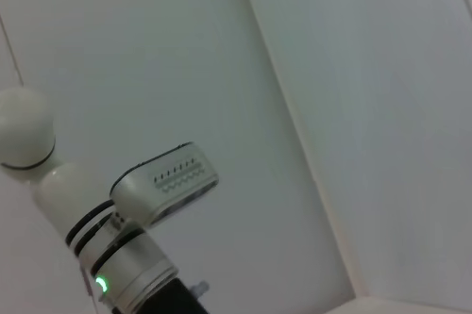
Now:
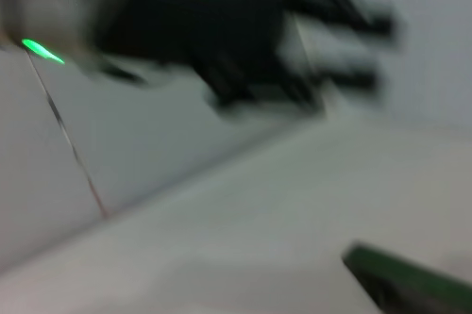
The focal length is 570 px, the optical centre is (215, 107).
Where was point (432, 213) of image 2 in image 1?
out of view
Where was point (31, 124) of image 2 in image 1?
[62, 299]
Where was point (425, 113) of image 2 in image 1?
[462, 303]
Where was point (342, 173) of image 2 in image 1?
out of view
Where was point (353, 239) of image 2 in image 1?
out of view
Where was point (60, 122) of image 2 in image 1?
[90, 297]
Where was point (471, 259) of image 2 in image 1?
out of view
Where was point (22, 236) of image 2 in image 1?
out of view
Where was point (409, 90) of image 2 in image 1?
[443, 278]
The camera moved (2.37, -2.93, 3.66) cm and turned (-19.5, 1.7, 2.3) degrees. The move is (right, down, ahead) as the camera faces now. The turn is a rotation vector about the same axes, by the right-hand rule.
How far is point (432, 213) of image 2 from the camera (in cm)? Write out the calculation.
Same point in image 1: out of view, so can't triangulate
Depth by eye: about 51.3 cm
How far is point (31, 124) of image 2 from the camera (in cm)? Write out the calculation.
Same point in image 1: (62, 299)
Lens distortion: small
With the camera's turn undone = (62, 299) rotated by (19.5, -1.7, -2.3) degrees = (56, 105)
Shift in x = 56 - 31 = 25 px
Pixels from centre = 56 - 215 = -159 px
Depth = (focal length * move right - pixels from centre * move ahead) / shift = (570 * 2.37 - (-159) * 3.66) / 25 = (1350.9 - (-581.94)) / 25 = 1932.84 / 25 = 77.3 cm
